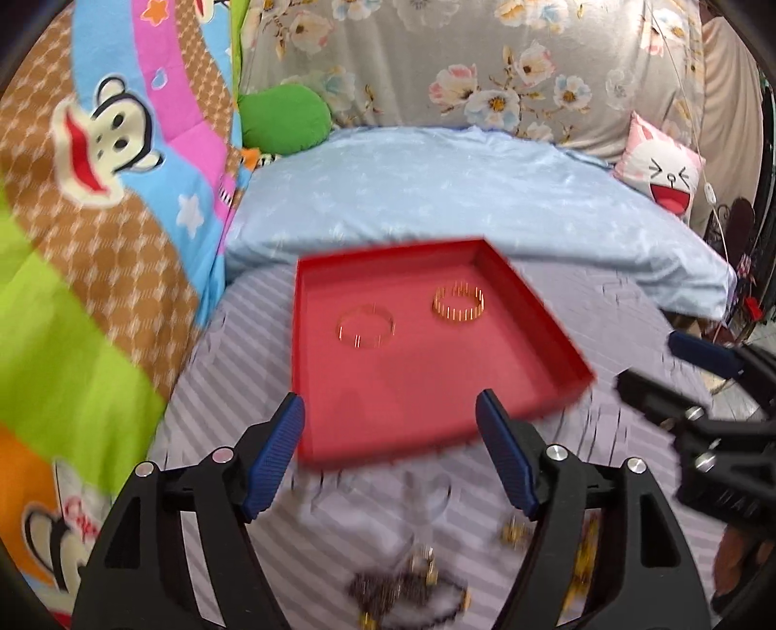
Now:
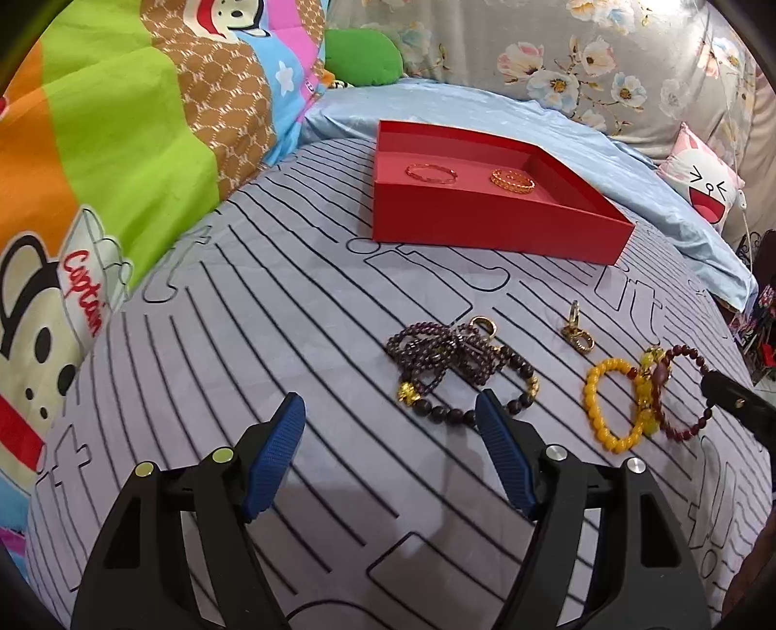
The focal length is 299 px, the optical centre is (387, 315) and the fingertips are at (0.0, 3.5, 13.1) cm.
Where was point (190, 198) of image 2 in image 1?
[138, 421]
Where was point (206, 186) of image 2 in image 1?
[146, 403]
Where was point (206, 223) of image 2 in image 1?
[162, 446]
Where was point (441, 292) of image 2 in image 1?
[385, 533]
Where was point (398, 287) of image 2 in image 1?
[347, 539]
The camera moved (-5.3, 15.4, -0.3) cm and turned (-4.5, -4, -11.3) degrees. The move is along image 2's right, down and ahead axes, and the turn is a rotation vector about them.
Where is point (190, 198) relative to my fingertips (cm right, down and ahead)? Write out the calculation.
Same point in image 1: (138, 421)
Lens distortion: too large to triangulate
Depth ≈ 22.3 cm
Right of the camera ≈ -18.8 cm
Down from the camera ≈ -11.1 cm
Offset = (right, down, depth) - fingertips = (-18.8, -11.1, 22.3) - (0.0, 3.5, 13.1) = (-18.8, -14.6, 9.2) cm
Between the fingers? no
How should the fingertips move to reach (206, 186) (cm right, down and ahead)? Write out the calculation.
Same point in image 1: (146, 403)
Lens distortion: too large to triangulate
Depth ≈ 23.8 cm
Right of the camera ≈ -18.2 cm
Down from the camera ≈ -12.9 cm
Offset = (right, down, depth) - fingertips = (-18.2, -12.9, 23.8) - (0.0, 3.5, 13.1) = (-18.2, -16.4, 10.7) cm
Between the fingers? no
